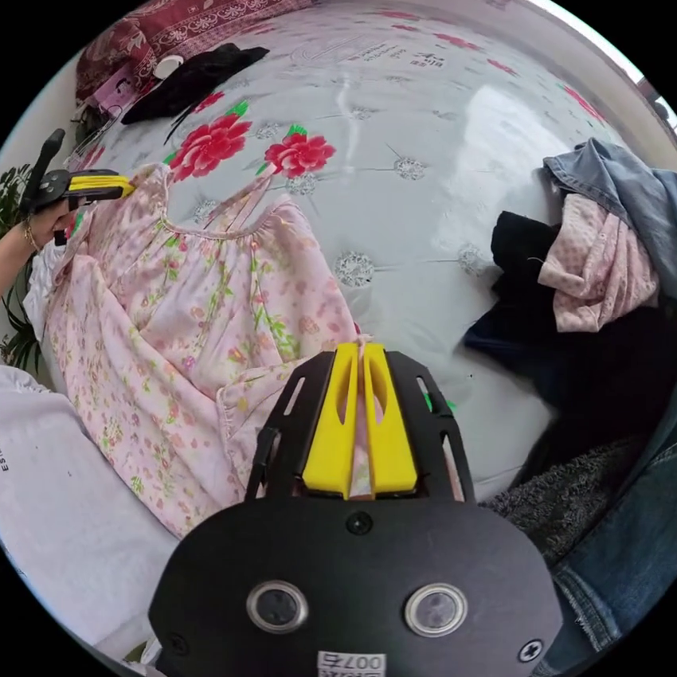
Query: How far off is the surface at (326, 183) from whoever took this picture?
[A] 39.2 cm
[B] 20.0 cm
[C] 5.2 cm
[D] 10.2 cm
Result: [B] 20.0 cm
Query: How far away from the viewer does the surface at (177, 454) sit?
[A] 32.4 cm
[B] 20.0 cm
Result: [B] 20.0 cm
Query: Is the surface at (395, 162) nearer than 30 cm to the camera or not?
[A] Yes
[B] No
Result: [A] Yes
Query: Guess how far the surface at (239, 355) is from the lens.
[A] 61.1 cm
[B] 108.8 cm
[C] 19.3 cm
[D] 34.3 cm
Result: [C] 19.3 cm
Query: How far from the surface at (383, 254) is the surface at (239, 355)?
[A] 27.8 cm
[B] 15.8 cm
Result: [B] 15.8 cm
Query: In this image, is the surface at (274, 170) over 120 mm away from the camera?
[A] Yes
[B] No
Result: [A] Yes
